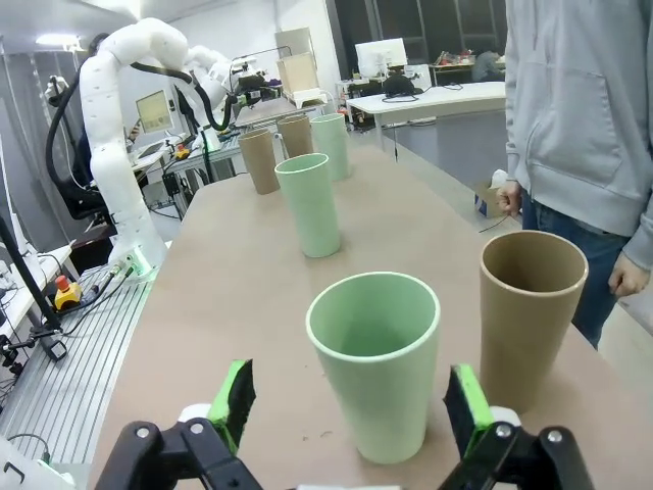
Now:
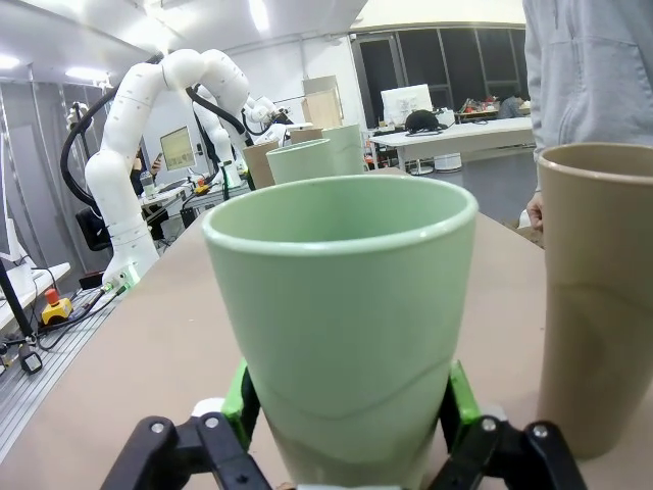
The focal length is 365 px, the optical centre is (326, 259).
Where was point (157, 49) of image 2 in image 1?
[128, 10]
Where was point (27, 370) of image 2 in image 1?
[52, 357]
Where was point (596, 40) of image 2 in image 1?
[568, 70]
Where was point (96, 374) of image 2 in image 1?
[154, 367]
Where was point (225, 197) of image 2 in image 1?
[206, 161]
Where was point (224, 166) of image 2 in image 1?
[204, 131]
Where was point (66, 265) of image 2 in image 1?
[68, 249]
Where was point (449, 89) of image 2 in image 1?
[424, 41]
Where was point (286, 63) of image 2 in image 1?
[258, 16]
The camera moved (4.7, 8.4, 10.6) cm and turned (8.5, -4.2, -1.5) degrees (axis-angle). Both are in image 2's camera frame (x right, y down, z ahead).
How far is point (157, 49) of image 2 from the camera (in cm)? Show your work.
In image 1: (128, 10)
Lens distortion: too large to triangulate
Depth by eye ≈ 427.3 cm
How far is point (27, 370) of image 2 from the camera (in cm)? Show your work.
In image 1: (52, 357)
Lens distortion: too large to triangulate
Depth by eye ≈ 60.8 cm
